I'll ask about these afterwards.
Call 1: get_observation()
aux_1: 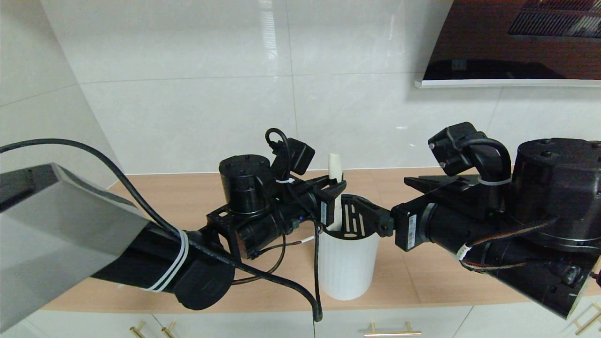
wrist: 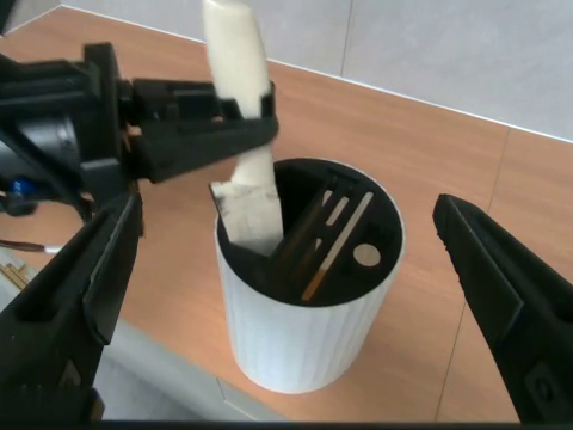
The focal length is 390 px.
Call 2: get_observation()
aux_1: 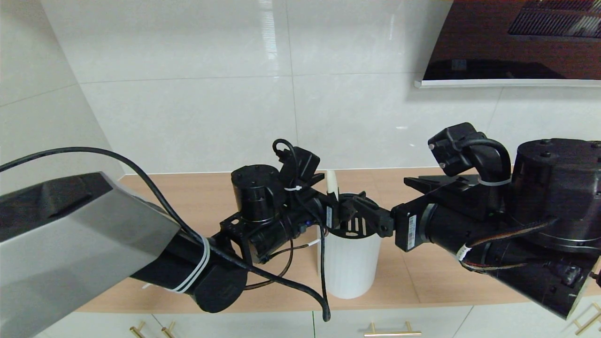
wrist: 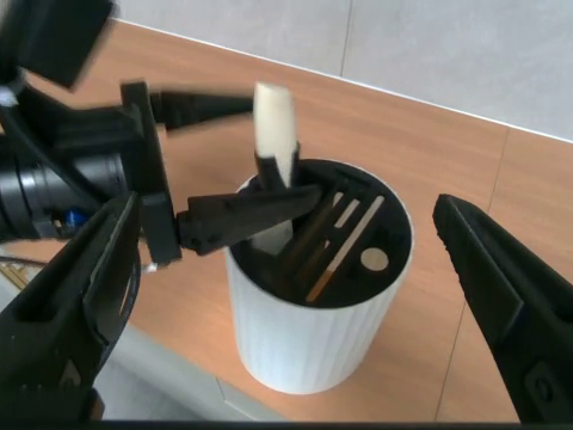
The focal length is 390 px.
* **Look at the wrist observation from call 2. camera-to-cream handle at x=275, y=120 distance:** 11.7 in
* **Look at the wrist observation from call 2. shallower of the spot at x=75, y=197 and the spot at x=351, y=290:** the spot at x=75, y=197
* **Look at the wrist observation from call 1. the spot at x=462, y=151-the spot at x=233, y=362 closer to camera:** the spot at x=233, y=362
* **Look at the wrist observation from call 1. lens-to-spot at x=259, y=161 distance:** 10.8 in
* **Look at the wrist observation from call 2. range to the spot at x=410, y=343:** 16.6 in
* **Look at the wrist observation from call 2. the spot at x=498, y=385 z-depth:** 15.5 in
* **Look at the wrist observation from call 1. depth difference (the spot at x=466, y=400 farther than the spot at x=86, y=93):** 6.9 in
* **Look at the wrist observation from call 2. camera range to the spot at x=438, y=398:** 15.2 in
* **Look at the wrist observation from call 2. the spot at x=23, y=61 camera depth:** 7.4 in
